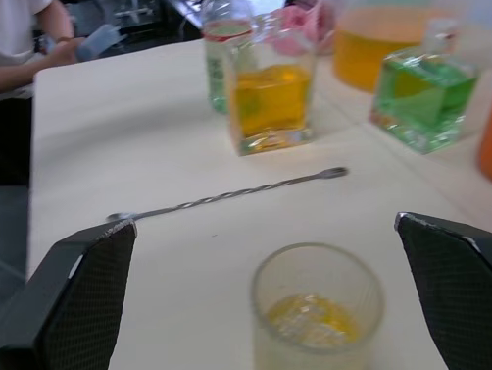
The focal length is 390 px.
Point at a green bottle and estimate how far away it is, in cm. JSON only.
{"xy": [424, 89], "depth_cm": 40.9}
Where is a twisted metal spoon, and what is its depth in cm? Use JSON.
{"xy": [333, 173], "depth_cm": 41.4}
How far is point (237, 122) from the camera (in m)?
0.430
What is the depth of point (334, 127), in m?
0.486
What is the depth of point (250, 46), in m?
0.401
